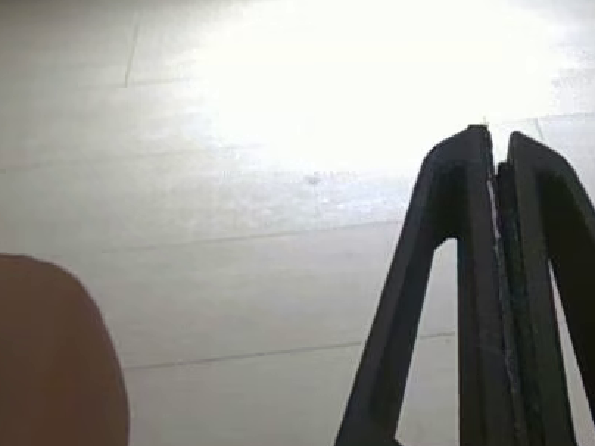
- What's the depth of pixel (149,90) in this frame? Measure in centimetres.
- 146.6 centimetres
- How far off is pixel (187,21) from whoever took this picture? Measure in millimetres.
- 1620 millimetres
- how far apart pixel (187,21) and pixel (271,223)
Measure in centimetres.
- 56.0 centimetres
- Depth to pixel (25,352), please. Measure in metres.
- 0.496 metres
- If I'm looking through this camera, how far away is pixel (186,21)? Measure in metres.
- 1.620 metres
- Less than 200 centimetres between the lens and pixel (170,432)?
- yes
